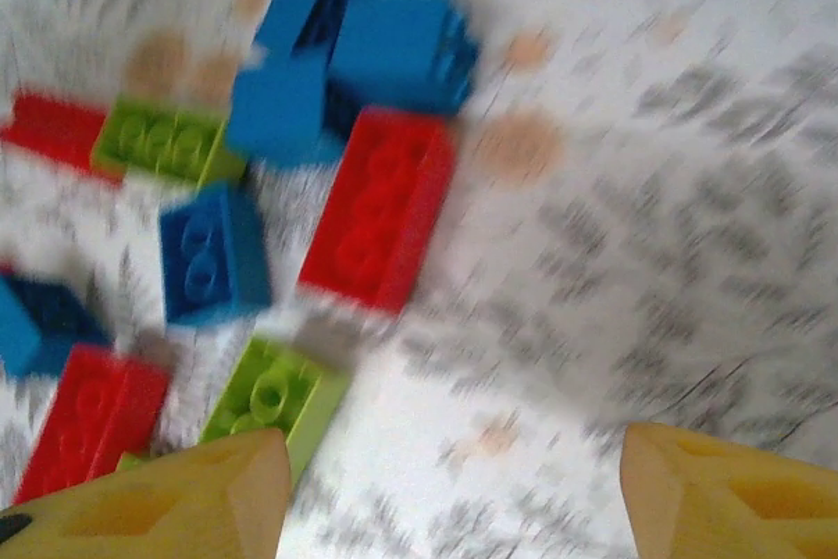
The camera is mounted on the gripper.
Operator: Which way, up or down in the image, would the lime green brick @ column 171, row 143 have to slide to end up at the small blue brick @ column 214, row 264? Answer in JSON.
Robot: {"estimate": "down"}
Operator: If the gripper moves 70 mm straight forward, do its fingertips undershoot the position level with the lime green brick @ column 171, row 143? Answer in JSON.
Robot: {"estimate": true}
Operator: Would the gripper have to move left to line up with the lime green brick @ column 171, row 143? Answer in JSON.
Robot: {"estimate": true}
Operator: In the photo, does the small blue brick @ column 214, row 264 need to be moved right or left to come in line with the stationary gripper? Answer in JSON.
Robot: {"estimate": "right"}
Operator: Would a 240 mm advance along the gripper axis move the fingertips beyond the level of the small blue brick @ column 214, row 264? Answer in JSON.
Robot: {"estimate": true}
